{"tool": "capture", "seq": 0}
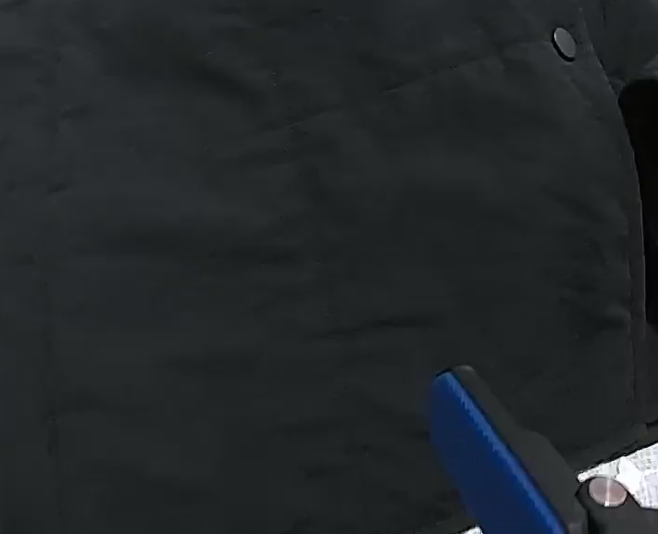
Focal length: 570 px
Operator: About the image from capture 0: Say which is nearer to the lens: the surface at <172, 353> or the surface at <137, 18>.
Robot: the surface at <172, 353>
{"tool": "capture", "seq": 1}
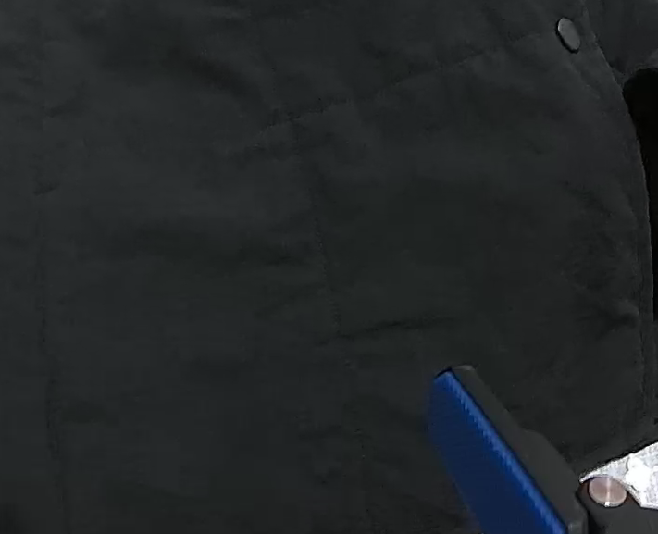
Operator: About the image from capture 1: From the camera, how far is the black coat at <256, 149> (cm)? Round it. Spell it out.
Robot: twenty-two centimetres
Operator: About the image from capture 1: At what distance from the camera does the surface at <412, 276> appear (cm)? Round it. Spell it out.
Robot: twenty centimetres
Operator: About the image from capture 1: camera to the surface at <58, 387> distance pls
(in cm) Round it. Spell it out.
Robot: eighteen centimetres
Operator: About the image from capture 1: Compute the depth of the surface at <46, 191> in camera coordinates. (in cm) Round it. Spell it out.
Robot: twenty-two centimetres
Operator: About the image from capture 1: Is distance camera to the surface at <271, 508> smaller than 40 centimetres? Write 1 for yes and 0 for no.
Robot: 1
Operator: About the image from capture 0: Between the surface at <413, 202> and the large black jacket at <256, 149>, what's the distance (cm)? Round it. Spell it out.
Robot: seven centimetres
